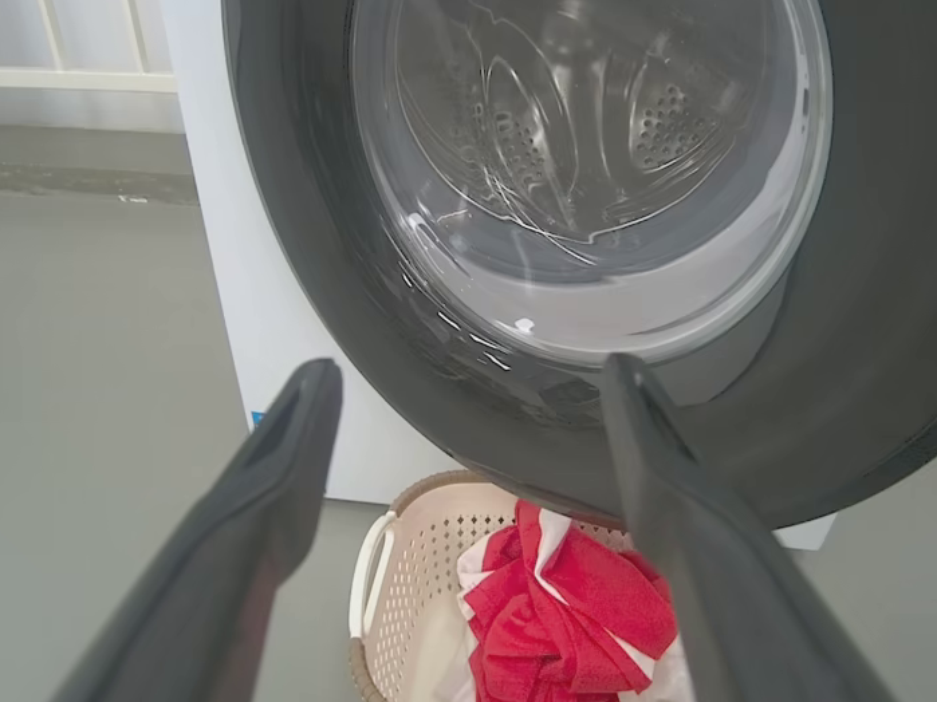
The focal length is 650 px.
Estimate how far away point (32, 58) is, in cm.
142.1
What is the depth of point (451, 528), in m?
0.59
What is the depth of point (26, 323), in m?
1.05
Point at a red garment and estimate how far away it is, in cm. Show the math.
Pixel: (551, 663)
Edge pixels: (466, 597), (649, 684)
Size in the image = √((649 - 466)² + (684 - 597)²) = 203 px
True size ≈ 15.7 cm
Depth = focal length · true size / size in the image = 650 · 15.7 / 203 = 50.3 cm
